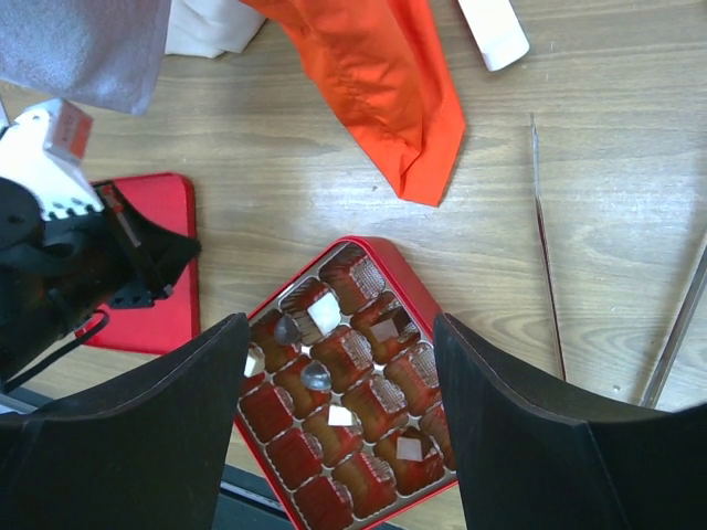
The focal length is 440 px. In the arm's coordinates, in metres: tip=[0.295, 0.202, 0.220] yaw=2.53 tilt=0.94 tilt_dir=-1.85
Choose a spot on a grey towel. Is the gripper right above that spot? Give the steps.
Grey towel: pixel (92, 52)
Spot straight below the gripper: (454, 290)
Gap right in the image ≈ -0.221 m
Gap up in the image ≈ 0.170 m
Image right, in the arm's axes = (cos(yaw), sin(yaw)) = (cos(2.53), sin(2.53)) = (-0.819, 0.574)
Image up, in the arm's axes = (-sin(yaw), cos(yaw)) = (-0.574, -0.819)
Move = gap right · image right + gap up · image up = -0.221 · (-0.819, 0.574) + 0.170 · (-0.574, -0.819) = (0.083, -0.266) m
New position = tip + move = (0.295, 0.202) + (0.083, -0.266) = (0.378, -0.064) m
Length of the move = √(0.083² + (-0.266)²) = 0.279 m
Lined up (within 0.02 m)? 0.279 ≥ 0.02, so no
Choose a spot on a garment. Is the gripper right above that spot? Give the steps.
Garment: pixel (371, 54)
Spot straight below the gripper: (454, 290)
Gap right in the image ≈ -0.021 m
Gap up in the image ≈ 0.137 m
Image right, in the arm's axes = (cos(yaw), sin(yaw)) = (cos(2.53), sin(2.53)) = (-0.819, 0.574)
Image up, in the arm's axes = (-sin(yaw), cos(yaw)) = (-0.574, -0.819)
Move = gap right · image right + gap up · image up = -0.021 · (-0.819, 0.574) + 0.137 · (-0.574, -0.819) = (-0.061, -0.124) m
New position = tip + move = (0.295, 0.202) + (-0.061, -0.124) = (0.234, 0.078) m
Length of the move = √((-0.061)² + (-0.124)²) = 0.138 m
Lined up (within 0.02 m)? 0.138 ≥ 0.02, so no
